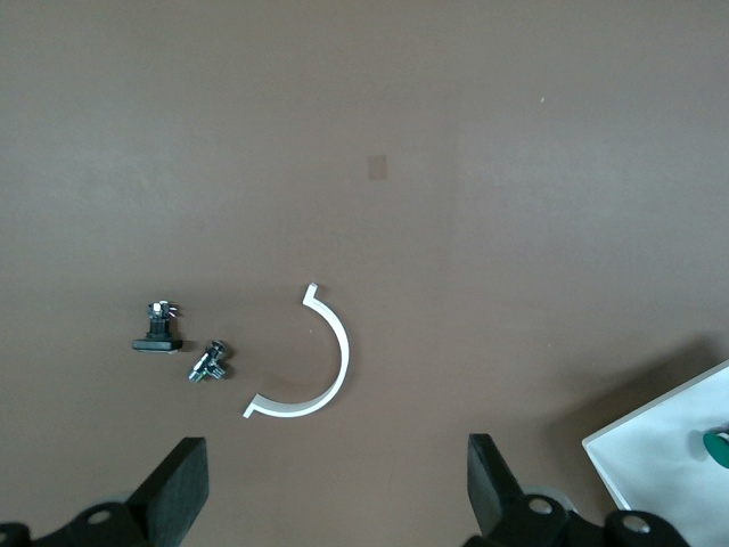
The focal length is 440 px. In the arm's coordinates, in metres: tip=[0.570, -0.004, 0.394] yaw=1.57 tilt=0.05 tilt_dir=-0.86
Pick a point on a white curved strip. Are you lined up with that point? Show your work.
White curved strip: pixel (262, 405)
Where the gripper would land: (373, 288)
Offset right in the image ≈ -0.147 m
Offset up in the image ≈ -0.149 m
Image right, in the arm's axes = (cos(yaw), sin(yaw)) = (cos(1.57), sin(1.57)) = (0.001, 1.000)
Image up, in the arm's axes = (-sin(yaw), cos(yaw)) = (-1.000, 0.001)
Move = offset right × image right + offset up × image up = -0.147 × (0.001, 1.000) + (-0.149) × (-1.000, 0.001) = (0.149, -0.147) m
Goal = tip + move = (0.570, -0.004) + (0.149, -0.147) = (0.719, -0.151) m
Distance to move = √(0.149² + (-0.147)²) = 0.209 m
Lined up (within 0.02 m)? 0.209 ≥ 0.02, so no
